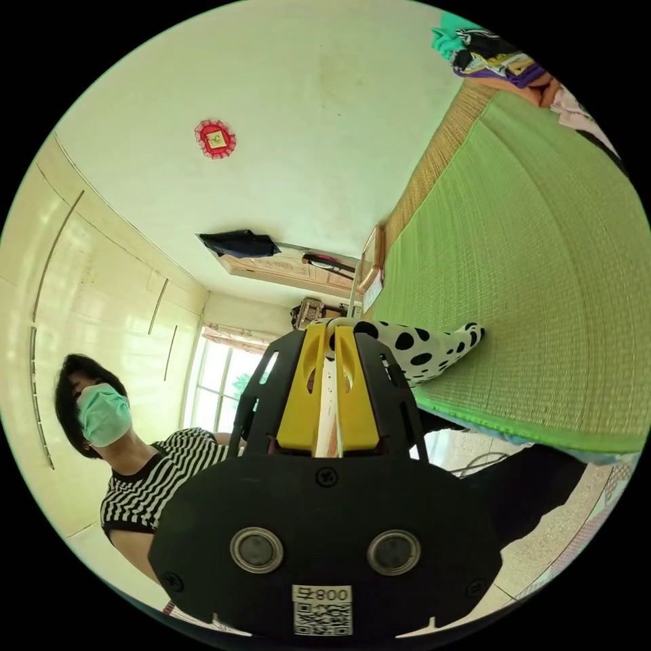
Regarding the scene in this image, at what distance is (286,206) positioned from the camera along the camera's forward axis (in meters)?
1.201

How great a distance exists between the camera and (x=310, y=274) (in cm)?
241.4

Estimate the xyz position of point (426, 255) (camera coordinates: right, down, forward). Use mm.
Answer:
(355, -271, 612)

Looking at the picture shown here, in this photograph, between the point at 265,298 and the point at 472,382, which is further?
the point at 265,298

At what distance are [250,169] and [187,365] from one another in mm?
4066

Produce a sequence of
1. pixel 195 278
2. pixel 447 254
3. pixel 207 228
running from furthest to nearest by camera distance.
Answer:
pixel 195 278, pixel 207 228, pixel 447 254

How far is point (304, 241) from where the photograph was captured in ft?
5.330

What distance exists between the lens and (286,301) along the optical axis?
3.508 m

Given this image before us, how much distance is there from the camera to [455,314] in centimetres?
41.8

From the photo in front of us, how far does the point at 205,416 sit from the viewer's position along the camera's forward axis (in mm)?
3695

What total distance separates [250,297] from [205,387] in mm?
2351

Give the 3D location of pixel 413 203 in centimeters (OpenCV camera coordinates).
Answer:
(41.1, -62.0, 75.4)

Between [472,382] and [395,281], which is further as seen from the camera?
[395,281]

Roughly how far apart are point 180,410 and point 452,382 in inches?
196.07

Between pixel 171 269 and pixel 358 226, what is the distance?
9.992 ft

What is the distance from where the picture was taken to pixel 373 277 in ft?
4.031

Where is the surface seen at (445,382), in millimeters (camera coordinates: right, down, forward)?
(289, 129, 409)

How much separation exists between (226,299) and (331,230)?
321.6cm

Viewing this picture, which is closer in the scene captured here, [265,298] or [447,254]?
[447,254]

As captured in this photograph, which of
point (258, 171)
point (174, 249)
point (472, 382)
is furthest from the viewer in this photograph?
point (174, 249)

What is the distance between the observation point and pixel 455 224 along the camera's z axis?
1.448 feet

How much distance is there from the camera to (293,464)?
0.157ft

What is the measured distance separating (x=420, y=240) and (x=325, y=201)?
0.769 metres
